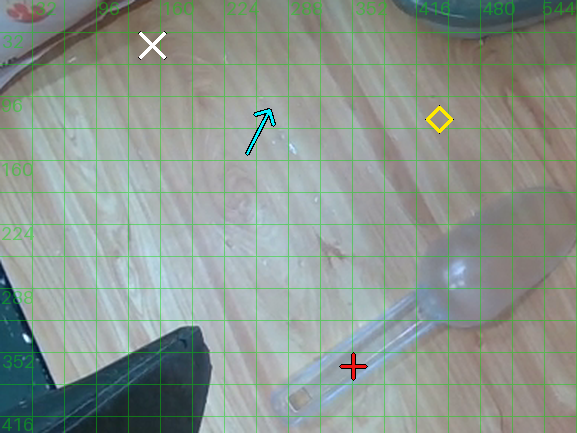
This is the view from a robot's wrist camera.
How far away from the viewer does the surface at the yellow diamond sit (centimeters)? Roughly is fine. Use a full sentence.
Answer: The depth of the surface at the yellow diamond is 42 cm.
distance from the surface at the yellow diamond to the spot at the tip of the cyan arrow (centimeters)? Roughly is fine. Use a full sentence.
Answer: The real-world distance between the surface at the yellow diamond and the spot at the tip of the cyan arrow is approximately 12 cm.
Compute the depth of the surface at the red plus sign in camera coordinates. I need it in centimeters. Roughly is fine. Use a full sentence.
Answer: Seen from the camera, the surface at the red plus sign lies at a depth of 40 cm.
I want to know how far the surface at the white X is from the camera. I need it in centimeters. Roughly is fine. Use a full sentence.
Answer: From the viewpoint of this photo, the surface at the white X is 47 cm away.
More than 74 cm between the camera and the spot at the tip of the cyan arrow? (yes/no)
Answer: no
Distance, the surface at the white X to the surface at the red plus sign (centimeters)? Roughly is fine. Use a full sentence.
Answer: distance from the surface at the white X to the surface at the red plus sign is roughly 26 cm
